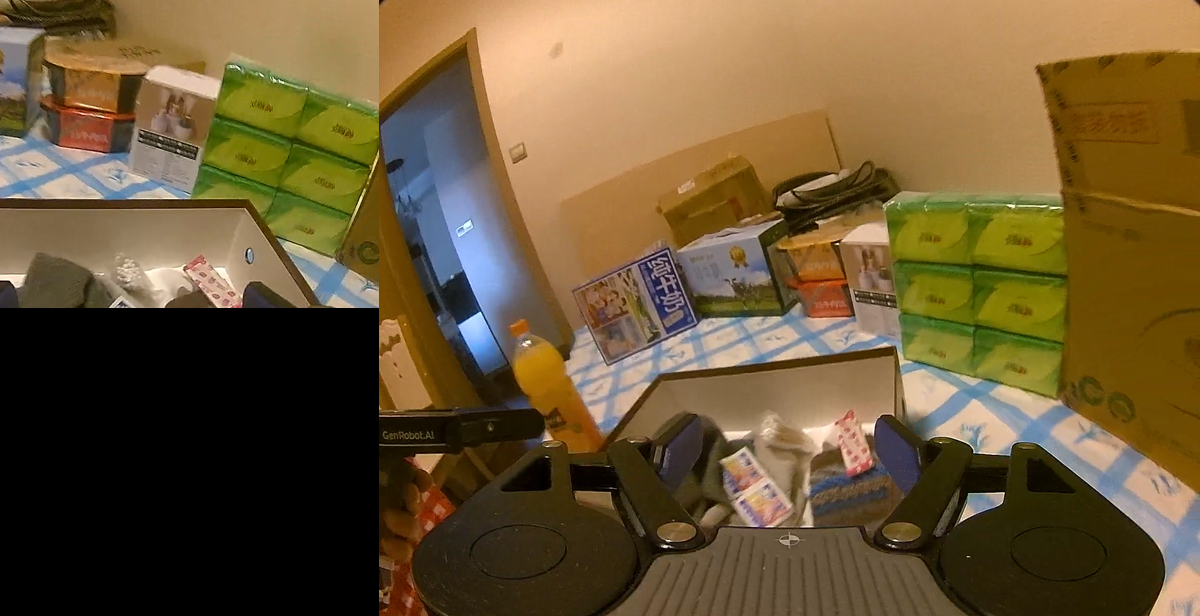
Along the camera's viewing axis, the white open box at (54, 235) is 45 cm out.
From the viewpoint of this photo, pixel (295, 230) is 66 cm away.
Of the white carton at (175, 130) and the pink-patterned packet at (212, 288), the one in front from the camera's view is the pink-patterned packet.
